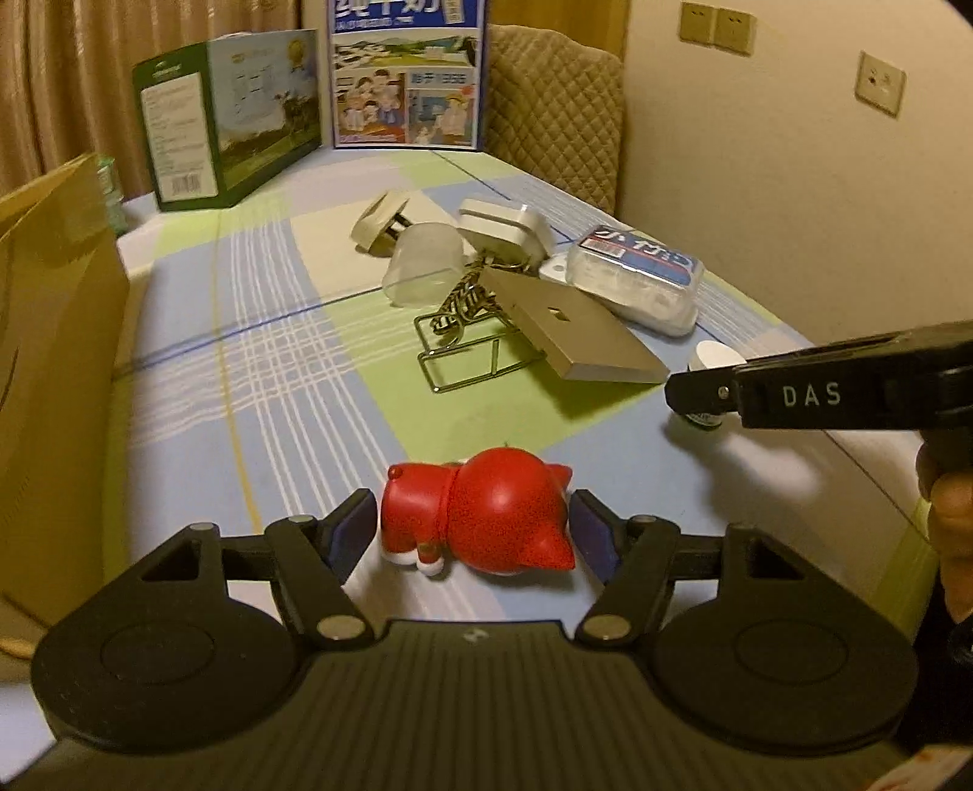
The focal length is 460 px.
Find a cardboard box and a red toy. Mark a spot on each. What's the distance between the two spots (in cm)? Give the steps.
Cardboard box: at (228, 111), depth ~ 36.9 cm
Red toy: at (498, 509), depth ~ 12.8 cm
Offset in the image plane ~ 43.0 cm
Depth offset = 36.9 - 12.8 = 24.1 cm
Distance = sqrt(offset in the image plane**2 + depth offset**2) = sqrt(43.0**2 + 24.1**2) = 49.3 cm
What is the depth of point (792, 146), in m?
0.56
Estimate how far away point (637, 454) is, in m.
0.21
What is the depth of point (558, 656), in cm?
5.4
